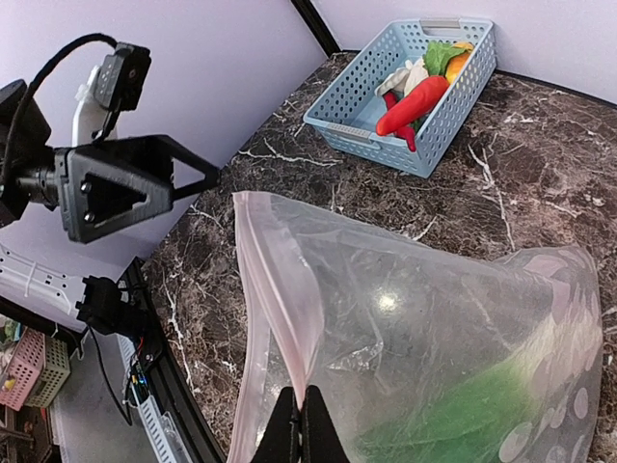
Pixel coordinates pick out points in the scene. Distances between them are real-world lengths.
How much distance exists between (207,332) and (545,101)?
0.623m

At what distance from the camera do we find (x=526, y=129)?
36.3 cm

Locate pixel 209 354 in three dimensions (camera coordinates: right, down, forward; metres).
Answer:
(-0.135, 0.184, 0.462)

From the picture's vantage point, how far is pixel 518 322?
21.3 cm

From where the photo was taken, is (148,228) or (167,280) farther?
(148,228)

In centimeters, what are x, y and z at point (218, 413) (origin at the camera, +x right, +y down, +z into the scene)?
(-11.2, 24.9, 39.9)

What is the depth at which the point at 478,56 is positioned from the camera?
1.250 ft

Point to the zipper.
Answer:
[278, 280]

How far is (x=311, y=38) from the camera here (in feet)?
2.429

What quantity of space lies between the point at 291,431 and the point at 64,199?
22.0cm

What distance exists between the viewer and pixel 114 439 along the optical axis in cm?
47.1

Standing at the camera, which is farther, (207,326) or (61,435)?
(61,435)

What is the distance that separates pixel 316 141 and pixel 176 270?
36.3 centimetres

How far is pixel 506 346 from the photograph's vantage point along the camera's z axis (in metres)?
0.211

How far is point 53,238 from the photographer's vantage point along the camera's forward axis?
600 millimetres

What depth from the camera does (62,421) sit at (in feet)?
1.940

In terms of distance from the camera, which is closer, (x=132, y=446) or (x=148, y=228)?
(x=132, y=446)

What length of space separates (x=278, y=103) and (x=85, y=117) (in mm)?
623
